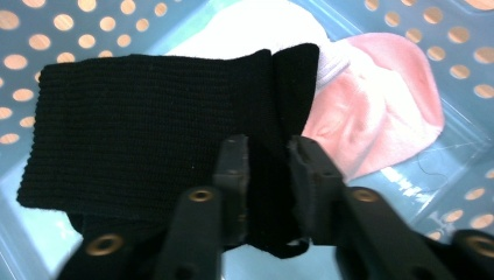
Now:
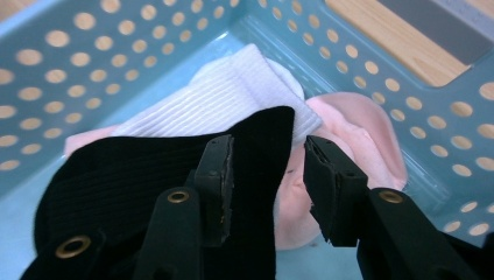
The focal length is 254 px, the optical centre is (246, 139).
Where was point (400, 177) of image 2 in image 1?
[435, 124]
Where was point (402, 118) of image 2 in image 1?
[442, 56]
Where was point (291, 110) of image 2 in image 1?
[316, 47]
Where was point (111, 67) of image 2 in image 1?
[120, 14]
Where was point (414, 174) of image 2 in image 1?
[451, 121]
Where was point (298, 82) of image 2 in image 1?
[321, 24]
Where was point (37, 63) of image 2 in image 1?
[43, 6]
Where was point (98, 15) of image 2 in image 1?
out of view
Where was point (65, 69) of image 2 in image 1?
[72, 14]
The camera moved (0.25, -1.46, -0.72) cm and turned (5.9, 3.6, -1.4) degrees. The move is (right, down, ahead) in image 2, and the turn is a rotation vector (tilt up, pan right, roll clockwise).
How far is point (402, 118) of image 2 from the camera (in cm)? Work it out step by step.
Same point in image 1: (442, 56)
Lens distortion: small
Without the rotation = (442, 56) rotated by (-5.9, -3.6, 1.4) degrees = (415, 91)
Disparity in y = 91 - 118 = -27 px
Pixels from centre = 91 - 139 = -48 px
Depth = (focal length · move down - pixels from centre · move ahead) / disparity = (254 · (-1.46) - (-48) · (-0.72)) / (-27) = (-370.84 - 34.56) / (-27) = -405.4 / (-27) = 15.0 cm
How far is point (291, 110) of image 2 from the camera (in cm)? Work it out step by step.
Same point in image 1: (316, 47)
Lens distortion: small
Without the rotation = (316, 47) rotated by (-5.9, -3.6, 1.4) degrees = (299, 78)
Disparity in y = 78 - 110 = -32 px
Pixels from centre = 78 - 139 = -61 px
Depth = (focal length · move down - pixels from centre · move ahead) / disparity = (254 · (-1.46) - (-61) · (-0.72)) / (-32) = (-370.84 - 43.92) / (-32) = -414.76 / (-32) = 13.0 cm
